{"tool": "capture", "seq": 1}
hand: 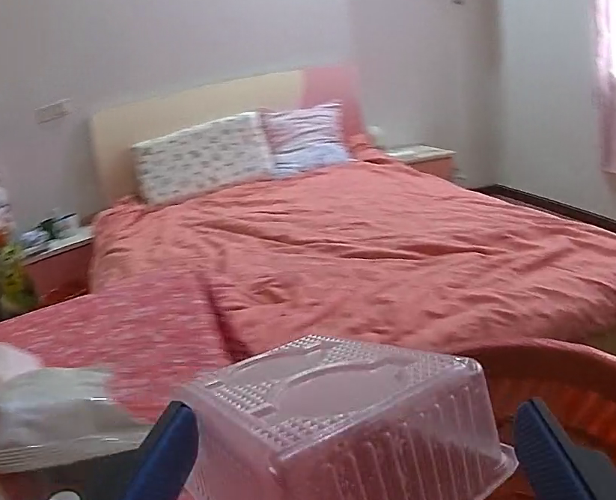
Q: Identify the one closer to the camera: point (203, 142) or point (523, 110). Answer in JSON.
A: {"value": "point (203, 142)"}
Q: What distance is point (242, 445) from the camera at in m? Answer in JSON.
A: {"value_m": 0.09}
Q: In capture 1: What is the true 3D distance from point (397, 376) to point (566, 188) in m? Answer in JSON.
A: {"value_m": 2.98}
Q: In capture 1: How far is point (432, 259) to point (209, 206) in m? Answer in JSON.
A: {"value_m": 1.20}
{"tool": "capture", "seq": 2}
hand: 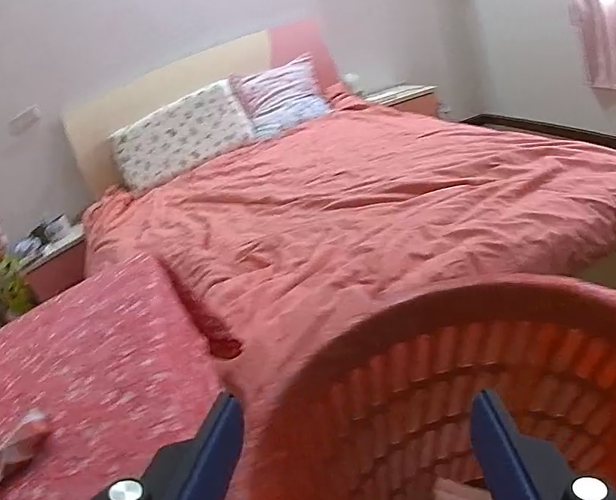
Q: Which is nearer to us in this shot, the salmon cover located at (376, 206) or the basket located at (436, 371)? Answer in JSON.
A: {"value": "basket"}
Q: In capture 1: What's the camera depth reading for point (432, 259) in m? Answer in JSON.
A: {"value_m": 1.15}
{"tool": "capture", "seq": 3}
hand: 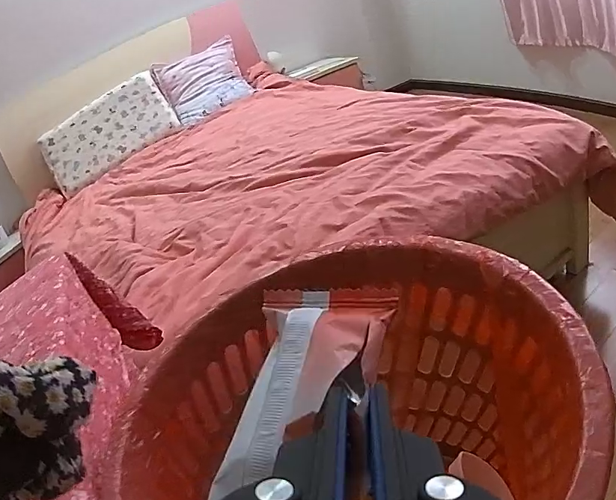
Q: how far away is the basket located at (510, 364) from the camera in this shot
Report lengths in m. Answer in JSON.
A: {"value_m": 0.27}
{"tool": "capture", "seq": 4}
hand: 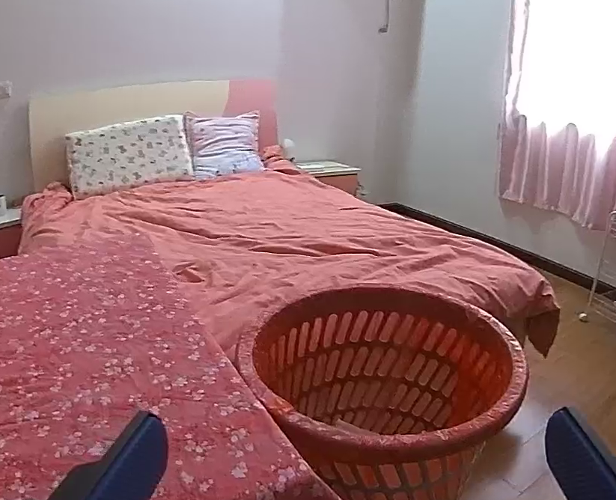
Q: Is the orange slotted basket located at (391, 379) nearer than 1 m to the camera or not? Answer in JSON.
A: {"value": true}
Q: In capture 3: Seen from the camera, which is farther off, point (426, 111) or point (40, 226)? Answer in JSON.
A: {"value": "point (40, 226)"}
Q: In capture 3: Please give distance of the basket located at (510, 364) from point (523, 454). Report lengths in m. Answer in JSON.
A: {"value_m": 0.07}
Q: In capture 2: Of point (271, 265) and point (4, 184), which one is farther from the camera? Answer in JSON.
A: {"value": "point (4, 184)"}
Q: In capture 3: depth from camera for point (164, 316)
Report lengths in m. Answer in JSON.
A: {"value_m": 0.79}
